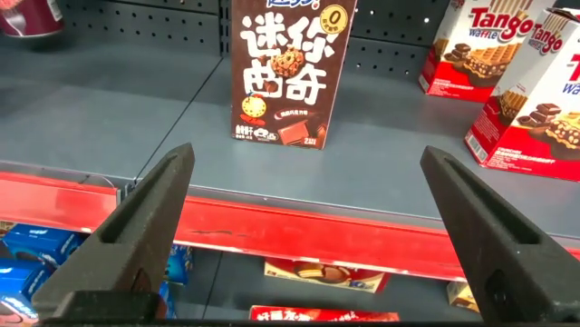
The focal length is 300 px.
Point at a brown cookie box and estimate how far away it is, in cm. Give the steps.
Pixel: (288, 72)
Endpoints: (232, 73), (339, 74)
Apparent size = √((339 − 232)² + (74 − 73)²) = 107 px
Actual size ≈ 8.1 cm
Depth = focal length × actual size ÷ apparent size = 300 × 8.1 ÷ 107 = 22.7 cm
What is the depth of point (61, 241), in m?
0.449
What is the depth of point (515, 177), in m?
0.252
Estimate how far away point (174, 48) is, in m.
0.416
